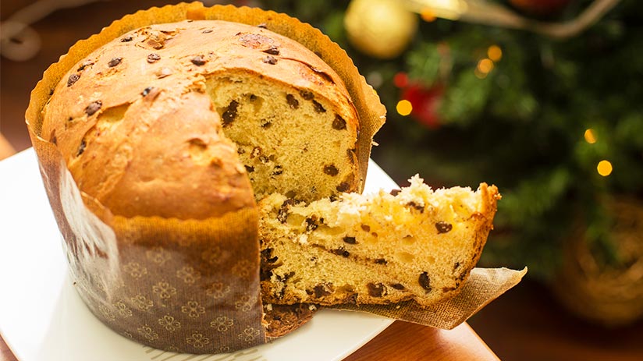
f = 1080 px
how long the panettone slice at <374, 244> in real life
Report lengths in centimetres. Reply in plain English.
Lengthwise, the panettone slice at <374, 244> comes in at around 12.0 centimetres.
